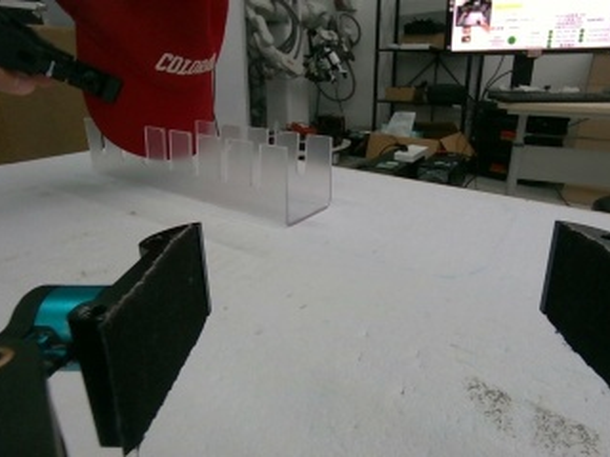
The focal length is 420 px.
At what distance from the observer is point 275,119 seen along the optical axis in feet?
10.89

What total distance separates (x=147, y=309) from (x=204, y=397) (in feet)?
0.39

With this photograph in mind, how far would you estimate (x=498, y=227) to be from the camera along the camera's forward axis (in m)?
0.34

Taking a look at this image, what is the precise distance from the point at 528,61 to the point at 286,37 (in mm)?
1930

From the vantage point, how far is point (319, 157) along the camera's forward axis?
1.262 ft

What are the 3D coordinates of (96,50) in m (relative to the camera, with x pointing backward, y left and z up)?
(-0.400, 0.195, 0.168)

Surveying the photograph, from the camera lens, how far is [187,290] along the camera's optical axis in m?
0.10

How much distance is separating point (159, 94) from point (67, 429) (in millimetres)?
332

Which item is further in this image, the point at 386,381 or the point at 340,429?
the point at 386,381

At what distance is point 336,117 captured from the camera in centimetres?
358.2

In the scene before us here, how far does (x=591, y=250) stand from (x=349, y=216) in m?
0.29

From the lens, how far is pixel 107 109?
432 mm

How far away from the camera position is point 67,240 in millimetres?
335

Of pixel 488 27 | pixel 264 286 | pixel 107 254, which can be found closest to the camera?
pixel 264 286

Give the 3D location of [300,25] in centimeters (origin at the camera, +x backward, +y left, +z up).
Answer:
(-305.0, 3.0, 149.8)

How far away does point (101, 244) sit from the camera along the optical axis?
1.078ft

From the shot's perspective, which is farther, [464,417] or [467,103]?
[467,103]
